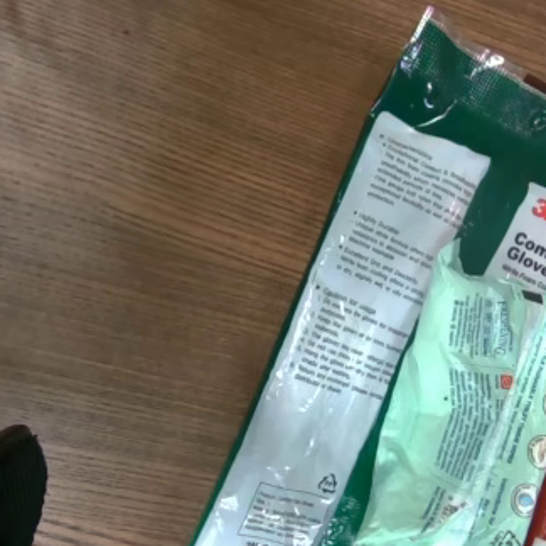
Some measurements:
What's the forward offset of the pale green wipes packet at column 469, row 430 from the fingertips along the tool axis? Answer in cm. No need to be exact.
8 cm.
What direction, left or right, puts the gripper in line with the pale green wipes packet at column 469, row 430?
Right.
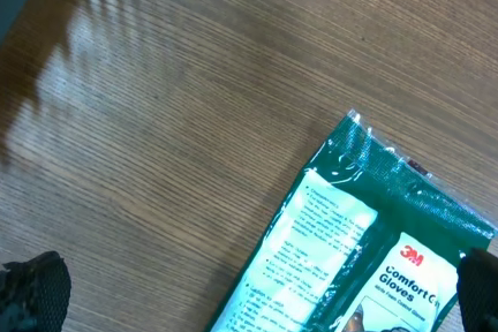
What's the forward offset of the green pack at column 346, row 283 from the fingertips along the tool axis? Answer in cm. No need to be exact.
10 cm.
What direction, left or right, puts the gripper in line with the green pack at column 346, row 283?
Right.
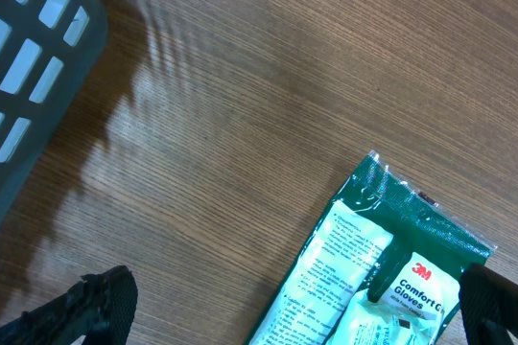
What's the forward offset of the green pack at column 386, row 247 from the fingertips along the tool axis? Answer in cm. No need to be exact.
12 cm.
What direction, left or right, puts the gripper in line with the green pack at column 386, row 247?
Right.
